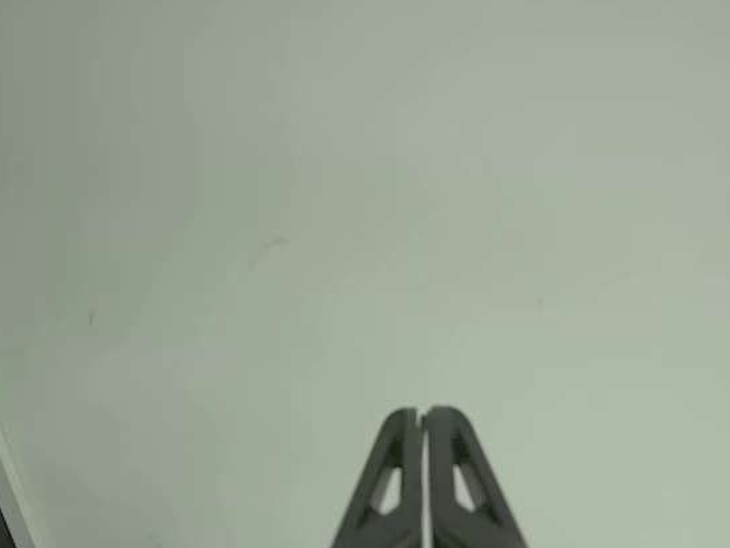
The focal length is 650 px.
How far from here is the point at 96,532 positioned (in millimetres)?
727

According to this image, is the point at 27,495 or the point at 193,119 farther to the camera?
the point at 27,495

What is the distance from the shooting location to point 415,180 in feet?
1.818

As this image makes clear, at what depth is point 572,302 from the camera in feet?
1.903

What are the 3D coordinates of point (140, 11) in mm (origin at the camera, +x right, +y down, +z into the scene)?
(-167, -195, 529)

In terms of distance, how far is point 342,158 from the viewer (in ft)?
1.818

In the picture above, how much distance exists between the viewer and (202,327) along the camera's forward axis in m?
0.620

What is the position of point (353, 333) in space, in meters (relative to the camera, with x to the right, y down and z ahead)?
(-0.010, 0.056, 0.609)

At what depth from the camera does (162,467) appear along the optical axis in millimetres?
684

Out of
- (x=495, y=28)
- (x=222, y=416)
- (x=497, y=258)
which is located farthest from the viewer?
(x=222, y=416)

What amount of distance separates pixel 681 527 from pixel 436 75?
536 mm

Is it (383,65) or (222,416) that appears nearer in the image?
(383,65)

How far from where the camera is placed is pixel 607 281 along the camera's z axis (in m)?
0.570

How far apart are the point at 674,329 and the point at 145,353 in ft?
1.649

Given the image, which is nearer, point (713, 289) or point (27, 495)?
point (713, 289)

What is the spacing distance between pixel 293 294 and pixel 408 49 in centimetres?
22.7

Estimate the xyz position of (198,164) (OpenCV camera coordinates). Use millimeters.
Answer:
(-136, -89, 566)

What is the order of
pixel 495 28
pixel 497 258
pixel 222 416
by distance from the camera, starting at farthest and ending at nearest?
pixel 222 416 > pixel 497 258 > pixel 495 28

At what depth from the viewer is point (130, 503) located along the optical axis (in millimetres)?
706

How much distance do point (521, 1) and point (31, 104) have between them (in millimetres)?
394

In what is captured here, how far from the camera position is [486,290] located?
1.914 feet

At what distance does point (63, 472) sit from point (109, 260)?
0.875 ft

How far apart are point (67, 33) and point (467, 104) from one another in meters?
0.313
